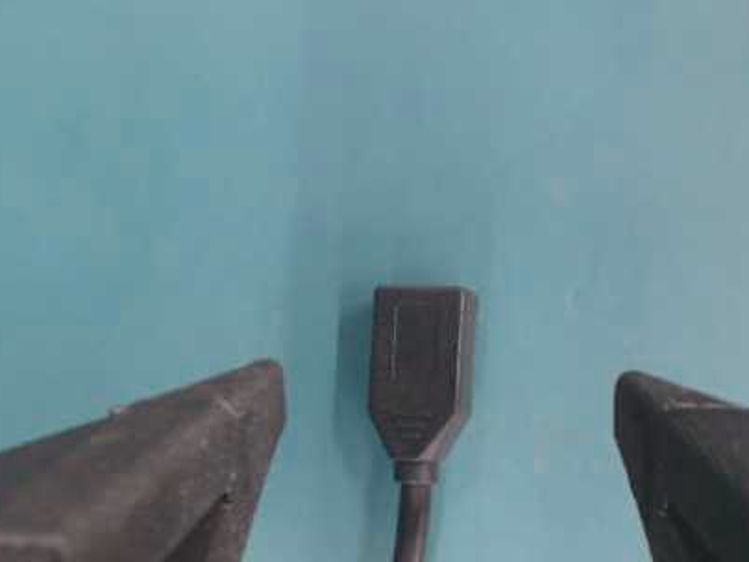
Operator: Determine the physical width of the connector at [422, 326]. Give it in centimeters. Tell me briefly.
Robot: Side to side, the width of the connector at [422, 326] is about 1.8 centimetres.
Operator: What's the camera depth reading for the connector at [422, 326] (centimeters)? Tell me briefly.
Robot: Seen from the camera, the connector at [422, 326] lies at a depth of 21.0 centimetres.
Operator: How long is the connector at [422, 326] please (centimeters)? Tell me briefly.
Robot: At full length, the connector at [422, 326] measures close to 3.5 centimetres.
